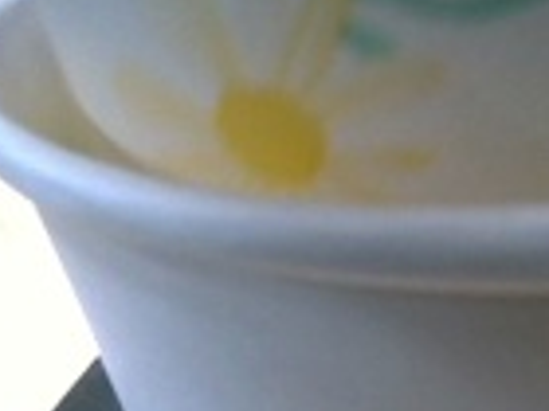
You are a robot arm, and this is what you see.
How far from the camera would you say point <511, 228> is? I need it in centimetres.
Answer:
3.5 cm.
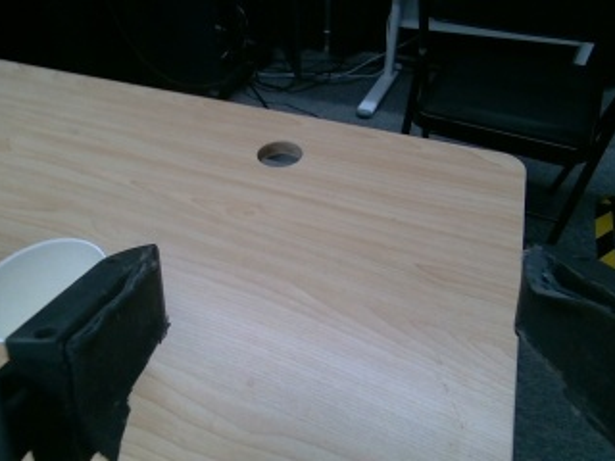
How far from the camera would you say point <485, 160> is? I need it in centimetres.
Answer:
44.4 cm.
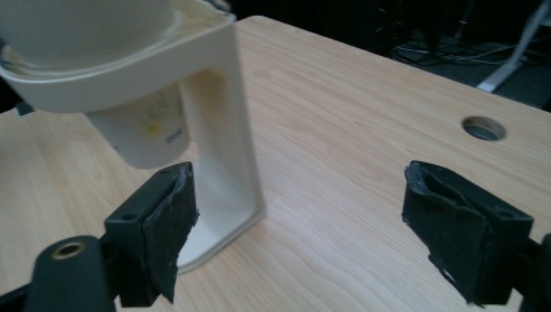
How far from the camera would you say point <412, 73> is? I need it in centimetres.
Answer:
45.4 cm.
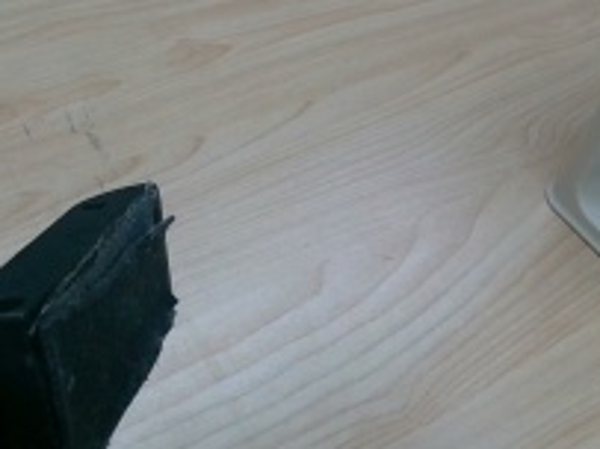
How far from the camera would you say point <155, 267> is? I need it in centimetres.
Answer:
10.4 cm.
